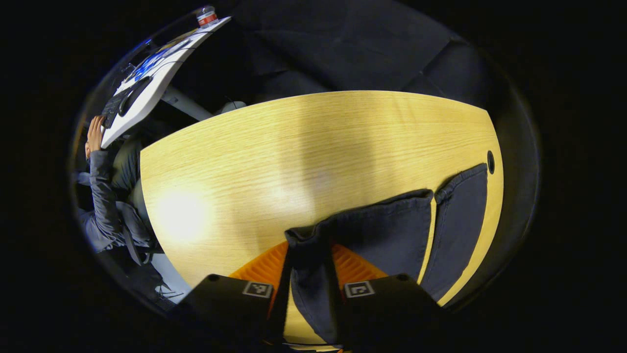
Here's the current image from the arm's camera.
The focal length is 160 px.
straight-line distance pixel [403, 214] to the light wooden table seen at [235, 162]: 18.0 cm
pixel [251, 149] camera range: 13.5 cm
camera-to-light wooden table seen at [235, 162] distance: 13.5 cm
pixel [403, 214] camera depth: 14.1 cm
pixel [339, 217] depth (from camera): 13.7 cm
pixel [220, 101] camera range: 73.9 cm
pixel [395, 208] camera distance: 14.0 cm
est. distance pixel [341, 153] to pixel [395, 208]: 8.3 cm
